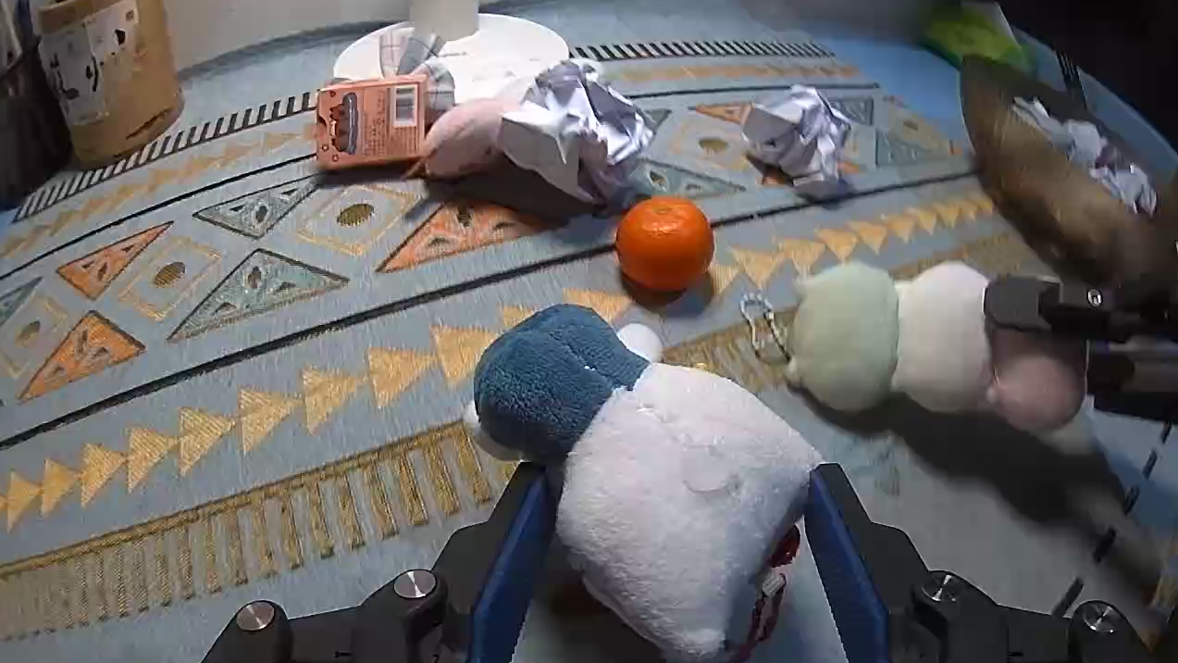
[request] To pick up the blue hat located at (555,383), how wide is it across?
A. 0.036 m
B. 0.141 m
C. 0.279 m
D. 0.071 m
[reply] A
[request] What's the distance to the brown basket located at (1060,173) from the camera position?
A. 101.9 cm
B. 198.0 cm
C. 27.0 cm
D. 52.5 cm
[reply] C
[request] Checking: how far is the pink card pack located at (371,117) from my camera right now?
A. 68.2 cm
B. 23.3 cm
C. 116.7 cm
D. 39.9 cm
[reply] B
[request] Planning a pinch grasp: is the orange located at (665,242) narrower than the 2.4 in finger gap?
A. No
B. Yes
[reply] B
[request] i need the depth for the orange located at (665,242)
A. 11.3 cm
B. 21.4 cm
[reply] B
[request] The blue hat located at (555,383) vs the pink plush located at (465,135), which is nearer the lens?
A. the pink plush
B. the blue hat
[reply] B
